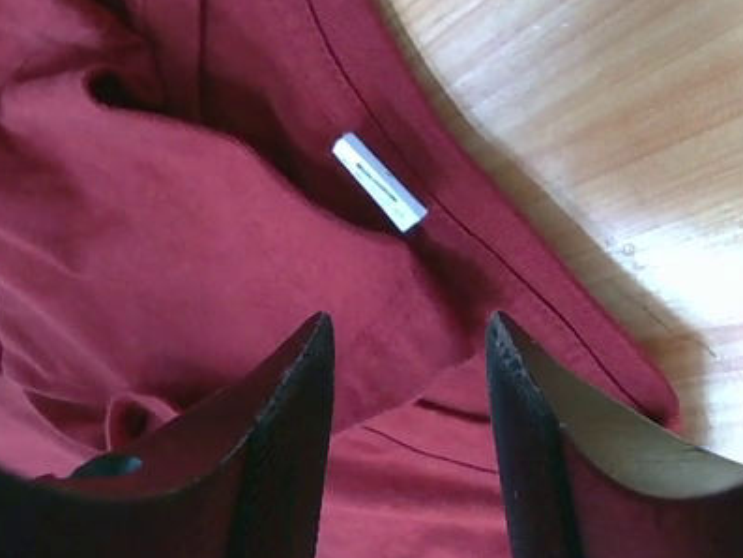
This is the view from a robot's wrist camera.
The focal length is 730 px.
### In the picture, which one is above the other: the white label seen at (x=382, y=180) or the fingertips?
The white label seen at (x=382, y=180).

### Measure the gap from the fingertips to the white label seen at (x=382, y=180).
0.04 m.

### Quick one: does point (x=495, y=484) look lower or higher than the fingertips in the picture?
Lower.

